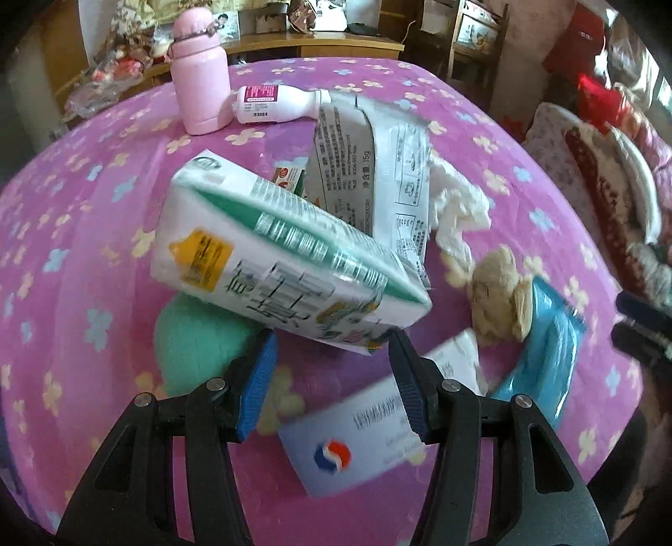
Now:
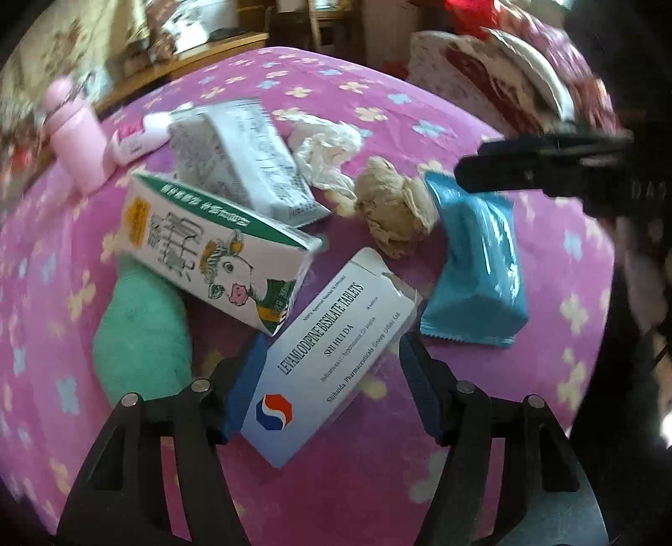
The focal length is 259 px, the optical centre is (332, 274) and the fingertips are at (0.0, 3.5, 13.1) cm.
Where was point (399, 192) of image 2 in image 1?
[511, 289]
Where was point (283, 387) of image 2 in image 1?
[351, 437]
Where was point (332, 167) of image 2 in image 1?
[458, 231]
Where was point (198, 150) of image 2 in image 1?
[342, 154]
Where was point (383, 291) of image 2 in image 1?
[466, 379]
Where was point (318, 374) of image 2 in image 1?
[385, 437]
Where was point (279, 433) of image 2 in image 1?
[329, 476]
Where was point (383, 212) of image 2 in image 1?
[493, 305]
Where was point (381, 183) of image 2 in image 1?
[502, 275]
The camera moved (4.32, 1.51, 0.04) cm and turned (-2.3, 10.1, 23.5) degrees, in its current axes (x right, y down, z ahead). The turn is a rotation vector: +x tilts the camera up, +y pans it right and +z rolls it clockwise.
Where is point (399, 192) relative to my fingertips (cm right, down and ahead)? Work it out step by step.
Match in image 1: (511, 289)
Lens distortion: too large to triangulate
Depth by eye ≈ 14.7 cm
Right of the camera ≈ 4.0 cm
Down from the camera ≈ -4.9 cm
From the fingertips = (right, down, depth) - fingertips = (4.0, -4.9, 14.7) - (0.0, 3.5, 13.1) = (4.0, -8.4, 1.6) cm
Is that point where the fingertips would close? no
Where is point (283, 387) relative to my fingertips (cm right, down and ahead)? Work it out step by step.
Match in image 1: (351, 437)
Lens distortion: too large to triangulate
Depth by eye ≈ 11.4 cm
Right of the camera ≈ -2.4 cm
Down from the camera ≈ 5.4 cm
From the fingertips = (right, down, depth) - fingertips = (-2.4, 5.4, 11.4) - (0.0, 3.5, 13.1) = (-2.4, 1.9, -1.7) cm
Is that point where the fingertips would close? maybe
